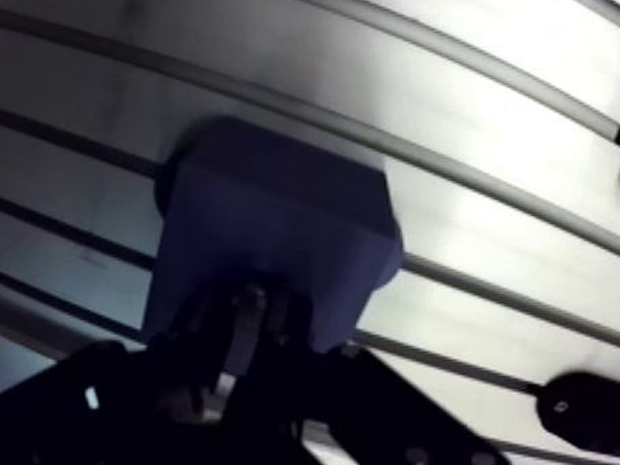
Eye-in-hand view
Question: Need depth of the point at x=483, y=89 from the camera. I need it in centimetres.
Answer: 21.1 centimetres.

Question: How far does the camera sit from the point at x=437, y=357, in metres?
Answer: 0.280 metres.

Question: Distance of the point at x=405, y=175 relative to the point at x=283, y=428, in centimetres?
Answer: 15.7 centimetres.

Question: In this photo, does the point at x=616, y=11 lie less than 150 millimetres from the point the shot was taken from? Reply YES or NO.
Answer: NO.

